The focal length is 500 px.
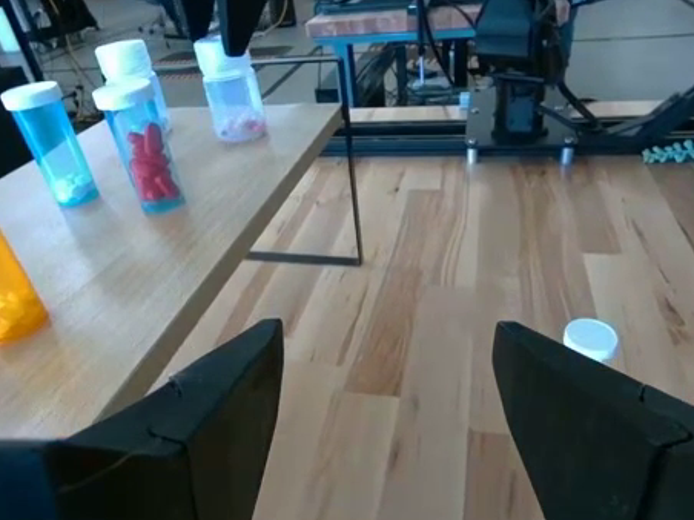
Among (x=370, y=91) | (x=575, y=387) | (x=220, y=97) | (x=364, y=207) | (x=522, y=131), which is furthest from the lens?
(x=370, y=91)

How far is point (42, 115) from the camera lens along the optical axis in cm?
25.5

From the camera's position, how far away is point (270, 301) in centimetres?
42.5

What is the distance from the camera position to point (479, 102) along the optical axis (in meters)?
0.681

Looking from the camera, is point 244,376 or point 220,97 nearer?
point 244,376

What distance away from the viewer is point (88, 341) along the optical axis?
0.181 metres

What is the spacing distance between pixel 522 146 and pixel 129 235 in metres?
0.473

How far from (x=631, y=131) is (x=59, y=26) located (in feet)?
16.387

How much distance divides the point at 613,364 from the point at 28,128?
374 mm

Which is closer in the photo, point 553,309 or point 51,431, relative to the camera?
point 51,431

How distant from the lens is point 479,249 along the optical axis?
45.0cm

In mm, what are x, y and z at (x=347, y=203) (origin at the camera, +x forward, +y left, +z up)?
(552, -1, 63)

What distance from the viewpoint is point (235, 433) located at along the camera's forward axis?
2.91 inches

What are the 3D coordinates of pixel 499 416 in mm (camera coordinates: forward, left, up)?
(305, -94, -97)

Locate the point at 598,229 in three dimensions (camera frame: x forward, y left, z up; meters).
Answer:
(0.453, -0.231, 0.028)

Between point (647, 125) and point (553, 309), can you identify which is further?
point (647, 125)

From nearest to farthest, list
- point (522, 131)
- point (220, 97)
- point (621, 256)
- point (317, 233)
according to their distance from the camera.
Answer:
point (220, 97) < point (621, 256) < point (317, 233) < point (522, 131)

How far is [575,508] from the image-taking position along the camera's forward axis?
0.076 metres

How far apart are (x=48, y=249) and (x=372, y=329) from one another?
0.734 ft

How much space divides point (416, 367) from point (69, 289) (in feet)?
0.731

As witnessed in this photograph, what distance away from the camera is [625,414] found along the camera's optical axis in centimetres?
6.5

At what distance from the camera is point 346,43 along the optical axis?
157.6 cm

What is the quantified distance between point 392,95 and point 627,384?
2598 millimetres
